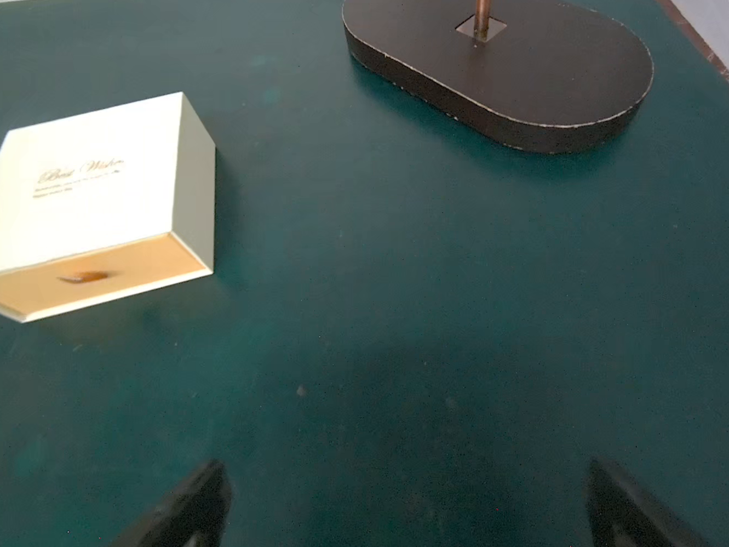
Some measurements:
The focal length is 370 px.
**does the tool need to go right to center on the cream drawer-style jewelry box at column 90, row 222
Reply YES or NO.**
NO

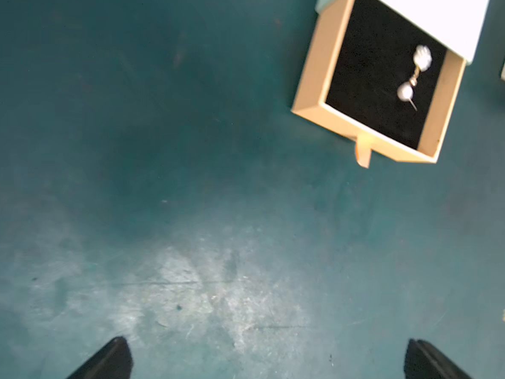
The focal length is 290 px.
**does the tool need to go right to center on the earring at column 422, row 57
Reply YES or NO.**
YES

